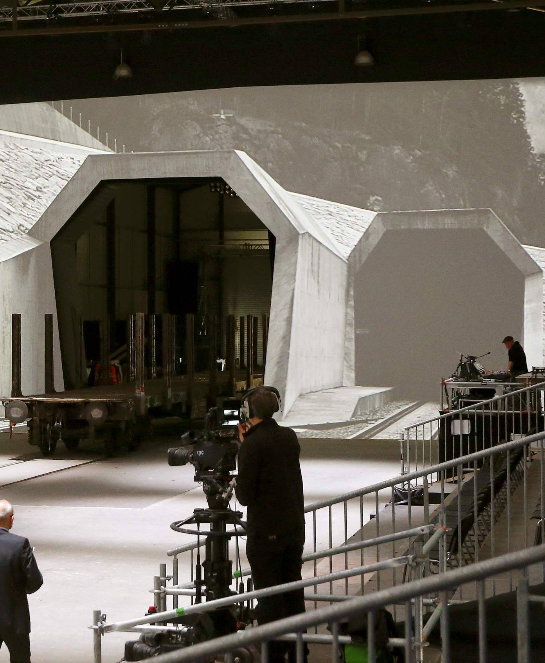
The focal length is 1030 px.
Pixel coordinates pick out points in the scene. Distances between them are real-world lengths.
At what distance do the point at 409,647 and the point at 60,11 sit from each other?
21580mm

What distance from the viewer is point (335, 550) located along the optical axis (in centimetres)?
659

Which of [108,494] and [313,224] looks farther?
[313,224]

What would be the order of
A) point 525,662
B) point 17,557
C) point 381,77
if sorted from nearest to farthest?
point 525,662
point 17,557
point 381,77

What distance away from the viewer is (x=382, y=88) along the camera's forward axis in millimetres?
23354

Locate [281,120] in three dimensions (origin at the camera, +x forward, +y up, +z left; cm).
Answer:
(2392, 491, -20)

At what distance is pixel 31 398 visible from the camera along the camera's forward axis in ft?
60.7

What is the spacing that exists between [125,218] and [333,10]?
11263 mm

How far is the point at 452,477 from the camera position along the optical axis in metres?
12.3

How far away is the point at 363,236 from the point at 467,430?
13.9m

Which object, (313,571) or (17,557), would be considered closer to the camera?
(17,557)

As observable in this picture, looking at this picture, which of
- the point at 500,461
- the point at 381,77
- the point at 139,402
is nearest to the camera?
the point at 500,461

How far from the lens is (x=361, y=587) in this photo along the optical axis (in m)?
7.69

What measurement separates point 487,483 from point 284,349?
1226cm

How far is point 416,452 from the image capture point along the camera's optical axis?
40.2 ft

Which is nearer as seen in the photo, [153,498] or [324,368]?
[153,498]

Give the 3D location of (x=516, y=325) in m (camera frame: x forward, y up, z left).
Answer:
(22.43, 0.13, -5.34)

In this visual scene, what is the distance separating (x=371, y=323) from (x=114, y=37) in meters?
9.19

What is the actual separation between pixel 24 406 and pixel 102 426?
147 centimetres

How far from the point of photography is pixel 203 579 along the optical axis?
6.04 metres

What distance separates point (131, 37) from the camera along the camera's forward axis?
24460 millimetres

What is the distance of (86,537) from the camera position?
37.3 feet

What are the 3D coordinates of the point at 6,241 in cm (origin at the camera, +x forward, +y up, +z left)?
(2576, 226, 668)
